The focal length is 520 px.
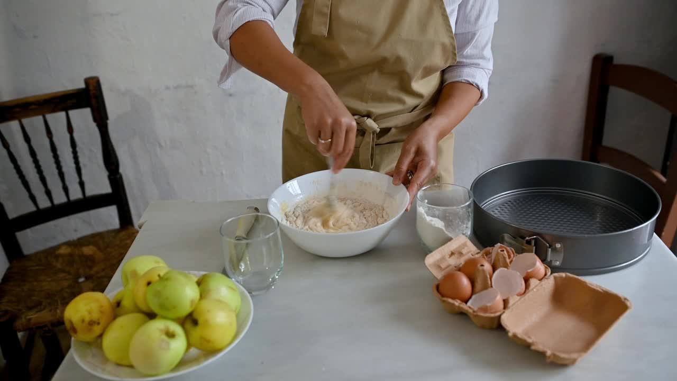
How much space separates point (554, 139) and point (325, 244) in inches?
60.7

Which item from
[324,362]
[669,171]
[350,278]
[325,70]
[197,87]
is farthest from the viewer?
[197,87]

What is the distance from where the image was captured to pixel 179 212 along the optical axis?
123 centimetres

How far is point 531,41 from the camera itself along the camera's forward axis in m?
1.98

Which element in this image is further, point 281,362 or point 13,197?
point 13,197

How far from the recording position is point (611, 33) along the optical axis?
197 cm

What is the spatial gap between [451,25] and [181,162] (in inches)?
52.2

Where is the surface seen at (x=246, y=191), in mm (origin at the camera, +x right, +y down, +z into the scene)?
(-397, 6, 2217)

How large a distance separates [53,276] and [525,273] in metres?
1.35

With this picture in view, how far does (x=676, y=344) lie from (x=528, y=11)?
1.48m

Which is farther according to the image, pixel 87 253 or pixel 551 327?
pixel 87 253

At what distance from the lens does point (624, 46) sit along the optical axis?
1986mm

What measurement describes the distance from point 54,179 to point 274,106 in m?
0.90

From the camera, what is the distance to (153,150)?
81.4 inches

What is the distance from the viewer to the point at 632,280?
904mm

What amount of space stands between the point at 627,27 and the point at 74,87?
2099mm

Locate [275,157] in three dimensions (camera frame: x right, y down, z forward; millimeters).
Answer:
(-265, -136, 2156)

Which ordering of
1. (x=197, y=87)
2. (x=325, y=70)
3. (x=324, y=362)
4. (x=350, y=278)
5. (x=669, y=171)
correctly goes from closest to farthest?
(x=324, y=362) < (x=350, y=278) < (x=325, y=70) < (x=669, y=171) < (x=197, y=87)

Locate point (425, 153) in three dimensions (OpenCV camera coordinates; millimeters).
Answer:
(183, -79, 1086)

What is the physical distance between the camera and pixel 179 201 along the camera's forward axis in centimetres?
128

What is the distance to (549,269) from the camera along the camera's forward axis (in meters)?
0.86

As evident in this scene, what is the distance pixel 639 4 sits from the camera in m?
1.93

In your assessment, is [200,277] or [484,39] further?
[484,39]
